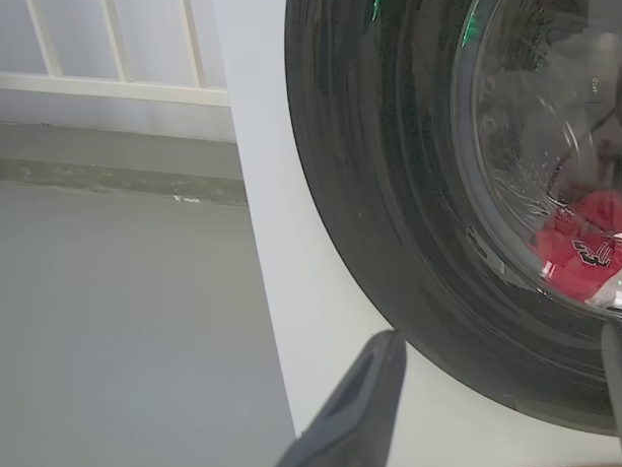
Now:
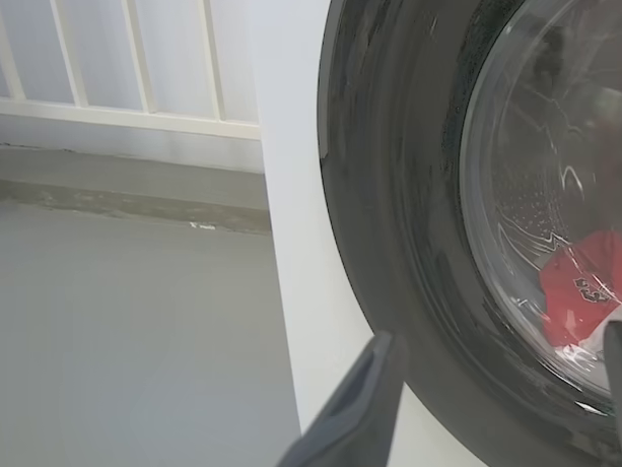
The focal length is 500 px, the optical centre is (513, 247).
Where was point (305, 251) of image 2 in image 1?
[286, 223]
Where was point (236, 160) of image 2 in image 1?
[219, 130]
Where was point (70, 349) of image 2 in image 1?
[56, 329]
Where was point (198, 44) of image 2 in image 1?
[172, 8]
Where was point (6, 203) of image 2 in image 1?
out of view
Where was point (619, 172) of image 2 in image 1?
[617, 132]
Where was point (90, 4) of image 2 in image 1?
out of view
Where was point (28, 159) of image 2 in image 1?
[4, 135]
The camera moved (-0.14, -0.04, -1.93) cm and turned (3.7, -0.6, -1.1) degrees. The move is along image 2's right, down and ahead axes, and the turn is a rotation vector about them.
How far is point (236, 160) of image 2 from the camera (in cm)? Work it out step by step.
In image 1: (219, 130)
Lens distortion: small
With the camera's turn undone = (219, 130) rotated by (-3.7, 0.6, 1.1) degrees = (232, 159)
Shift in x = 232 - 236 = -4 px, too small to triangulate
Estimated depth: about 114.6 cm
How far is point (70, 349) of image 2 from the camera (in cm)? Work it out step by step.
In image 1: (56, 329)
Lens distortion: too large to triangulate
Estimated depth: about 74.6 cm
